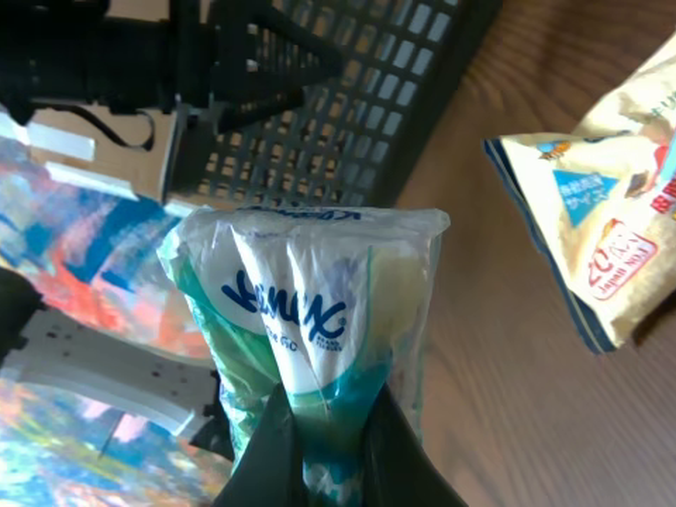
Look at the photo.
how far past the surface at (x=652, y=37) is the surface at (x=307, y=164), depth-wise 9.8 inches.
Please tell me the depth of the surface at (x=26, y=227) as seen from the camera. 40.8 inches.
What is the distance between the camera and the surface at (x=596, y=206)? 9.2 inches.
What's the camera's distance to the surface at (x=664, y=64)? 9.3 inches.
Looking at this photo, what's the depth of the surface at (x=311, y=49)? 11.0 inches.
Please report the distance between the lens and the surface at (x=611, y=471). 8.9 inches.
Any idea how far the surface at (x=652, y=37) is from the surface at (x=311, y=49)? 7.9 inches.
